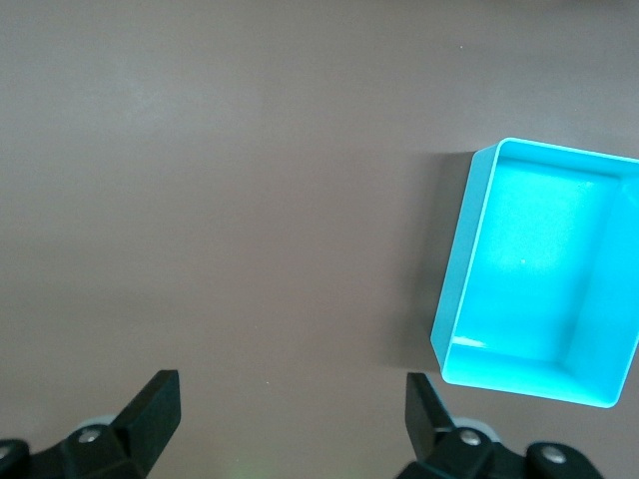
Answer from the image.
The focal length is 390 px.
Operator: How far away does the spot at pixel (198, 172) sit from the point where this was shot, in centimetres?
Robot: 55.9 centimetres
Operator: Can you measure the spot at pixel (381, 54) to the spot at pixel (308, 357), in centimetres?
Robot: 46.1 centimetres
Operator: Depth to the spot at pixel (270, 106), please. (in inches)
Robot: 21.3 inches
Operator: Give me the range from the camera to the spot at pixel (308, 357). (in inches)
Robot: 24.0 inches
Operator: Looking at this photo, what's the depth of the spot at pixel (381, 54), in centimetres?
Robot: 52.8 centimetres
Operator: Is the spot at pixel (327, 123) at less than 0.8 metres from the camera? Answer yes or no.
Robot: Yes
